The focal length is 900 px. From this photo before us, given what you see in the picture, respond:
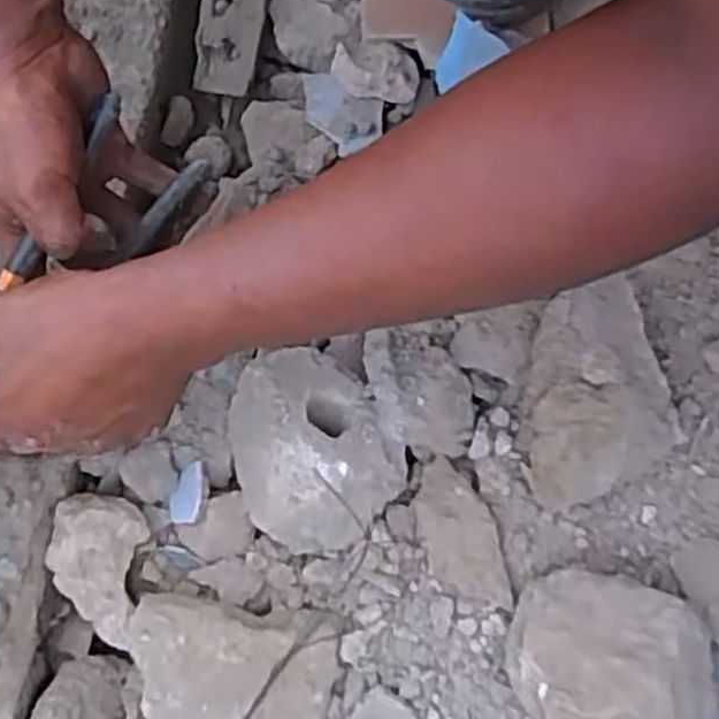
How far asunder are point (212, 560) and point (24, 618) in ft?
0.345

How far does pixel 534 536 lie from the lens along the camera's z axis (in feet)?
1.570

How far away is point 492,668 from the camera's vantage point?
1.572 ft

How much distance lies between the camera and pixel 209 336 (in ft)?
1.217

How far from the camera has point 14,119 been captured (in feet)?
1.300

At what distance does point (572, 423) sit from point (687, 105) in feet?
0.697

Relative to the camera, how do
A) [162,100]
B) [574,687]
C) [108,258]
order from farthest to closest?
[162,100]
[108,258]
[574,687]

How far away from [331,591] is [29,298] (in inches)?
9.26

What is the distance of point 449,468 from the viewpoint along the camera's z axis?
19.55 inches

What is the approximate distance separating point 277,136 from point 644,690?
37.9cm

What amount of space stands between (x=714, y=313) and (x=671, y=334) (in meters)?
0.023

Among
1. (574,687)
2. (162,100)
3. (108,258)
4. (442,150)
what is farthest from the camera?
(162,100)

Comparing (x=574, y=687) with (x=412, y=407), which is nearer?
(x=574, y=687)

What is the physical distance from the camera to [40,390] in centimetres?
38.9

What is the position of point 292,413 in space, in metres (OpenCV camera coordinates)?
(-0.036, 0.026, 0.464)

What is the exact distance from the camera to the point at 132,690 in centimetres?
52.9

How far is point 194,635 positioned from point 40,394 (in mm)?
162

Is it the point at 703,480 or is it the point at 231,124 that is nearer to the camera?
the point at 703,480

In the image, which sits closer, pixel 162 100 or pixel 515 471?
pixel 515 471

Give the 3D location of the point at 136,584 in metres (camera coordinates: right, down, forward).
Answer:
(-0.129, 0.127, 0.524)

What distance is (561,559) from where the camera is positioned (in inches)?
18.56

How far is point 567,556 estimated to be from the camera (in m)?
0.472

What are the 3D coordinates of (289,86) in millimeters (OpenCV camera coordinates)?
(-51, -198, 632)
